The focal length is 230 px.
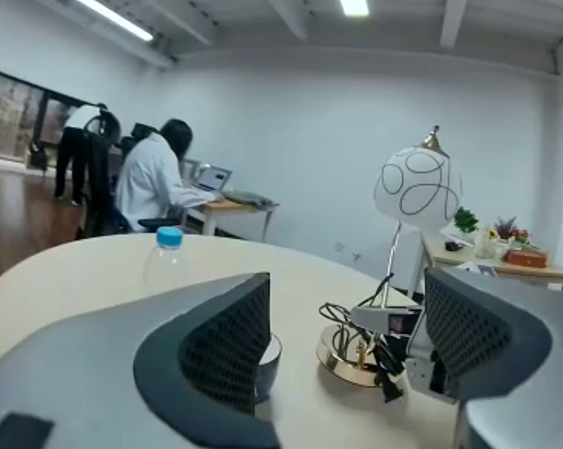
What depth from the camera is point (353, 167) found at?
2.34m

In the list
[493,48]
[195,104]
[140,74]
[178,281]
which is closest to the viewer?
[178,281]

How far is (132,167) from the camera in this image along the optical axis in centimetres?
135.3

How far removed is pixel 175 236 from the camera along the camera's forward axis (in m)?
0.29

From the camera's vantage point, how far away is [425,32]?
1.57 m

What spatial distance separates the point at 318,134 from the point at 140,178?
1847 millimetres

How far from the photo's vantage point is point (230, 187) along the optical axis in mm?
3180

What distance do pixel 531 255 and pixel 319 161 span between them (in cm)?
215.5

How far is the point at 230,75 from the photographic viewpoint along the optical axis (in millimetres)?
2988

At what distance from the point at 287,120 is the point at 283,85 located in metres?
0.49

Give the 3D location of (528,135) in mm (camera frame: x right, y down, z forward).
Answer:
(2457, -743, 1362)

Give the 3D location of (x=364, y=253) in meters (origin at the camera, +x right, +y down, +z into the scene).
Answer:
(0.865, 0.342, 2.436)

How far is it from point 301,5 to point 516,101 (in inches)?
106.15

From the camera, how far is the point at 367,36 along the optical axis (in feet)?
6.20

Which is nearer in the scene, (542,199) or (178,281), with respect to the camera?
(178,281)

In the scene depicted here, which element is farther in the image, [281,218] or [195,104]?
[195,104]

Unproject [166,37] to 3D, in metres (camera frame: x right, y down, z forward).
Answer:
(-2.545, -3.402, 3.597)

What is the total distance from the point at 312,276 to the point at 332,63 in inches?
100.27

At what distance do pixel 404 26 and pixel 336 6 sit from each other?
83.4 centimetres

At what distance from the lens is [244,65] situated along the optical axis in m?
2.85

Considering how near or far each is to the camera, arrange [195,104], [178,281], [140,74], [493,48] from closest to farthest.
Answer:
[178,281] → [493,48] → [195,104] → [140,74]

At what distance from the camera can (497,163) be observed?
5.242ft

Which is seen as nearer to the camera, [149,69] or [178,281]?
[178,281]
